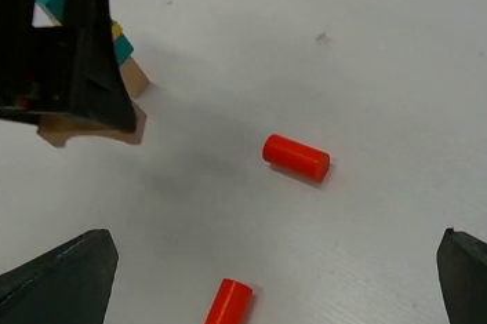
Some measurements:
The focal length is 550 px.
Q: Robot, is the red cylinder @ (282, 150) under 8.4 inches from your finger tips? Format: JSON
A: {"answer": false}
